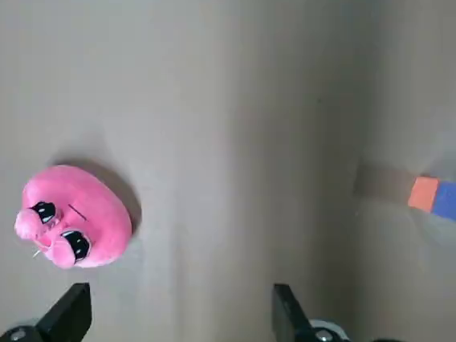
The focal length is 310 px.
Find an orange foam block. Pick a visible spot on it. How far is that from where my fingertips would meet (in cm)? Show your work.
Where the fingertips would meet: pixel (184, 288), depth ≈ 15.6 cm
Orange foam block: pixel (425, 189), depth ≈ 58.0 cm
Ahead = object depth − fingertip depth = 58.0 − 15.6 = 42.4 cm
Right of the fingertips ≈ 43.0 cm
Down from the fingertips ≈ -4.8 cm
Total distance = √(ahead² + right² + down²) = √(42.4² + 43.0² + (-4.8)²) = 60.6 cm
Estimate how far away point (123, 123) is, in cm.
58.1
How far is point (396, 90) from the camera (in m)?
0.577
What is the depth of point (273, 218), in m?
0.616
